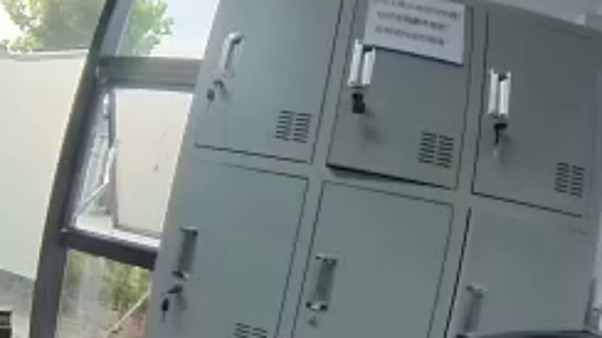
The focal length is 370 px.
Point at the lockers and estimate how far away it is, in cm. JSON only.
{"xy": [339, 215], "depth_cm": 73.4}
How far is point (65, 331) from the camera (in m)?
1.736
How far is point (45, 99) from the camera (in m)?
1.851
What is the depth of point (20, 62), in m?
1.924
